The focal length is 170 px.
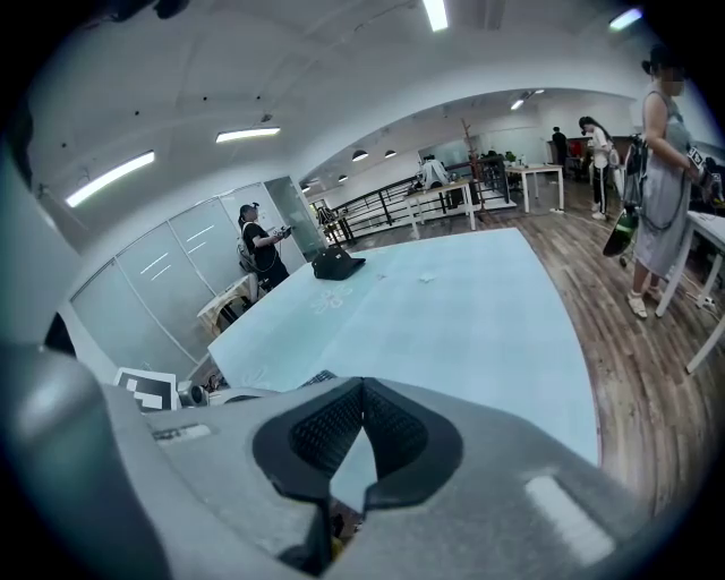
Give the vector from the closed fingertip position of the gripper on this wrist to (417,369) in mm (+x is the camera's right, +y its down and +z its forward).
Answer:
(89, 73, 151)

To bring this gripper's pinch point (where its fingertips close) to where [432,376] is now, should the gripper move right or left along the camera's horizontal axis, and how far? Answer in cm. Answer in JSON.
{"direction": "right", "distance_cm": 10.7}

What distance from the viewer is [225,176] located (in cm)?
246.9

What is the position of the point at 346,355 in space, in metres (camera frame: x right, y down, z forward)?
(-0.042, 0.132, 0.344)

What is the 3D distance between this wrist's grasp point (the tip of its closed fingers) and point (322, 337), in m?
0.34

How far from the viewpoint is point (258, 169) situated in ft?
9.85

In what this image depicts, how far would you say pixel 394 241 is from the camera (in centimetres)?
307.9

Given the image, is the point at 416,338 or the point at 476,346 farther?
the point at 416,338

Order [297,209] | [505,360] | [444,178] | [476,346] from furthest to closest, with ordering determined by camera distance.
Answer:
[297,209]
[444,178]
[476,346]
[505,360]

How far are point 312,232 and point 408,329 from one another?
15.393 ft

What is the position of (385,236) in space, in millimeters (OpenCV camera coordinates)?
(421, -1217, 3611)

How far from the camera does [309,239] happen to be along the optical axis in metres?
4.49

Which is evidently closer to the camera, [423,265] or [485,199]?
[423,265]

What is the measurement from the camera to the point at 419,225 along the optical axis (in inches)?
130.52

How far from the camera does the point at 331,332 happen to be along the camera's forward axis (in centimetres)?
42.6

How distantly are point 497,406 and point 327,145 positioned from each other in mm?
4636

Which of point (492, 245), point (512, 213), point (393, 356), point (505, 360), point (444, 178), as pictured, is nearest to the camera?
point (505, 360)

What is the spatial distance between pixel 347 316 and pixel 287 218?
14.704 ft

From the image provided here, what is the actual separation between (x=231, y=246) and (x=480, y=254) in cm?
381.6

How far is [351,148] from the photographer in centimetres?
337.5

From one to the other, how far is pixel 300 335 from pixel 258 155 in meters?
4.68

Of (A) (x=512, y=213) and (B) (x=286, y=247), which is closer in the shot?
(A) (x=512, y=213)

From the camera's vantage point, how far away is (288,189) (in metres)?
3.77

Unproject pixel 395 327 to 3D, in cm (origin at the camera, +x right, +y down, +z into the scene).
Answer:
(6.2, 7.5, 35.3)

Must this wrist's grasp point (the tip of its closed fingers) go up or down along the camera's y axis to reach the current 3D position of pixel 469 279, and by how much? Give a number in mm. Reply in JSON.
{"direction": "up", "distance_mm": 84}

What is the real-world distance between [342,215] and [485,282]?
11.769ft

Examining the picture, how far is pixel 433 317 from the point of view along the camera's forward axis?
33.4 centimetres
